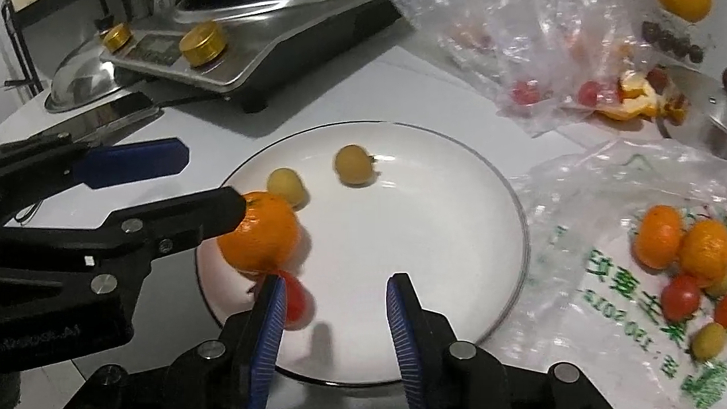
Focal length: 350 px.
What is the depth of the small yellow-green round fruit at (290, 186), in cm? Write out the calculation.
Physical span ~ 2.7 cm
Endpoints: (270, 174), (307, 197)
Span in the image = sqrt((307 - 270)**2 + (197 - 174)**2) = 44 px
Depth = focal length * physical span / span in the image = 350 * 2.7 / 44 = 21.5 cm
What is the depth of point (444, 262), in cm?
18.5
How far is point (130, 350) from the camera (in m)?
0.16
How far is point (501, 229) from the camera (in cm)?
17.5
